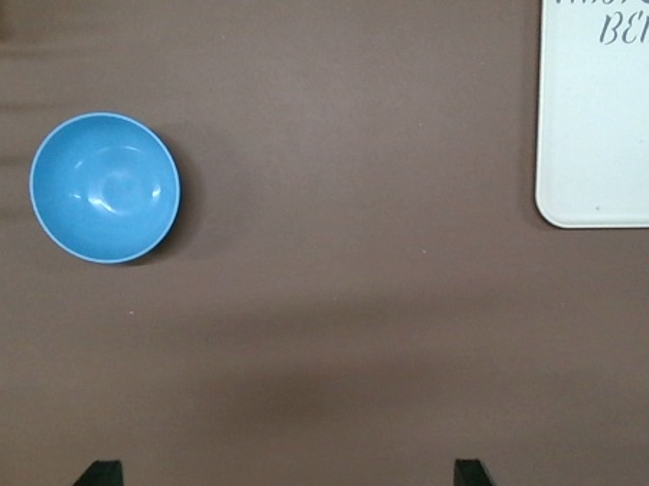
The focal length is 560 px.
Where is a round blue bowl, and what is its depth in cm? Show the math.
Location: (106, 182)
Edge pixels: (105, 113), (105, 263)
Apparent size = 263 - 113 = 150 px
Physical size: about 13.7 cm
Distance from the camera = focal length * physical size / apparent size = 560 * 13.7 / 150 = 51.1 cm
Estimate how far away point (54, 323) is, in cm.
56.2
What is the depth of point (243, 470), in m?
0.584
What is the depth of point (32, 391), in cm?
57.0
